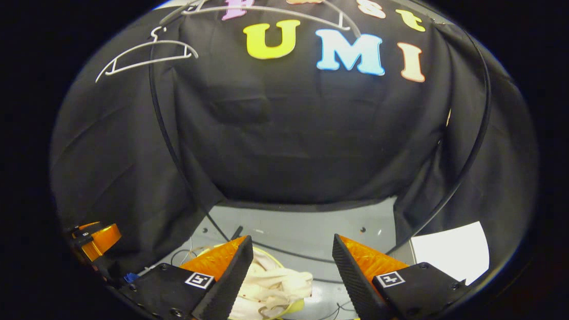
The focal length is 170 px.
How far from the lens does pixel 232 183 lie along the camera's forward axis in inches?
45.04

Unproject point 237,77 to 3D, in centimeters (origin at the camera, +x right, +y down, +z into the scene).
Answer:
(-25.4, -51.0, 75.1)

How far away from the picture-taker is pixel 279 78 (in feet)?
2.430

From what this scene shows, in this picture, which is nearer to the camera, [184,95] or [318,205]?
[184,95]

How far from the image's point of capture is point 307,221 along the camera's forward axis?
1.157 m

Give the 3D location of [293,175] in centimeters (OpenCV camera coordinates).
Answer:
(5.8, 12.0, 107.9)

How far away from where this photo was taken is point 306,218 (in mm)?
1191

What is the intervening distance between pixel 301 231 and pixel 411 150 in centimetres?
102.5

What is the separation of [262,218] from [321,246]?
0.515 meters

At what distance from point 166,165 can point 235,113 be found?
23.34 inches

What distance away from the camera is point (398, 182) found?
104.8 cm

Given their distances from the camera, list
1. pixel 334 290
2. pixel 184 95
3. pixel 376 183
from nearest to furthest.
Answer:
1. pixel 334 290
2. pixel 184 95
3. pixel 376 183

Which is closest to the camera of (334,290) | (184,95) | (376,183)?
(334,290)

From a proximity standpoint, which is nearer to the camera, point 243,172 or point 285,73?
point 285,73

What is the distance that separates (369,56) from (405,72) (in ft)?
0.760

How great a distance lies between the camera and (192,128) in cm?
92.1

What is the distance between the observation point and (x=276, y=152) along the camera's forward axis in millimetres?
987

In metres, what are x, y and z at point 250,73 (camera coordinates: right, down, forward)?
(-0.182, -0.516, 0.738)

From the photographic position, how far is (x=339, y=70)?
67.2 cm

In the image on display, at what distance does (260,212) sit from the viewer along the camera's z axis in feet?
4.126

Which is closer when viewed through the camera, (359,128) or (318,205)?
(359,128)

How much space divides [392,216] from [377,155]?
646mm

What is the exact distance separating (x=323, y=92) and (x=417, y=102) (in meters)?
0.578
